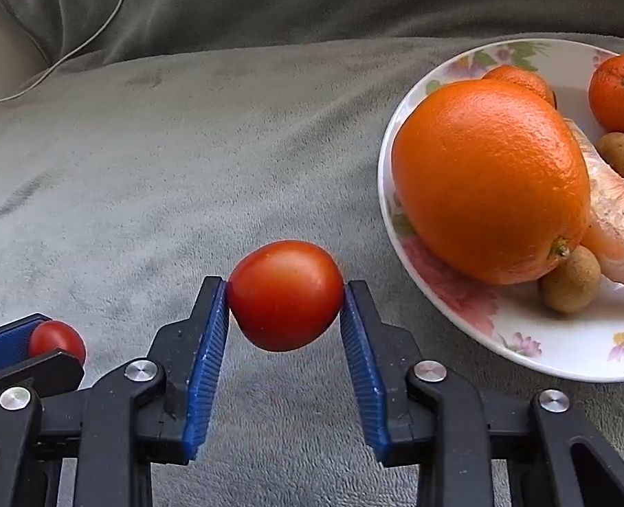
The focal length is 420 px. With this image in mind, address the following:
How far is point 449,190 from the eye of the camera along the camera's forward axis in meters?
0.116

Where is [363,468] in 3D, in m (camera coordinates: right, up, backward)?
(0.019, -0.077, -0.135)

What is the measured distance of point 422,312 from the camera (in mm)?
162

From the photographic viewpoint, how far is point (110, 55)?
1.140 ft

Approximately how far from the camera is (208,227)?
0.208m

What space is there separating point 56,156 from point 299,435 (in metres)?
0.266

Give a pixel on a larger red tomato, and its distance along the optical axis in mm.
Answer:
(285, 293), 109 mm

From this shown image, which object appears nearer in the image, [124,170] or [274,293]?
[274,293]

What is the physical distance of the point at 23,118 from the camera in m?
0.320

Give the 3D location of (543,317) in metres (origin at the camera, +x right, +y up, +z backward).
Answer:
(0.082, -0.025, -0.133)

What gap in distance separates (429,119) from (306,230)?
0.087m

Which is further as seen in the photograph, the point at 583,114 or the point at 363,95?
the point at 363,95

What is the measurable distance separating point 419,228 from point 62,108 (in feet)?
1.077

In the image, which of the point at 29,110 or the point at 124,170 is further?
the point at 29,110

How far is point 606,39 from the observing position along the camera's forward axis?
0.689 feet

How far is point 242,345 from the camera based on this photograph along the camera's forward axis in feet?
0.563

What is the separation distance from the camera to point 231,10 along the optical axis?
0.291 meters

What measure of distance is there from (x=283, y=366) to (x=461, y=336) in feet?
0.227
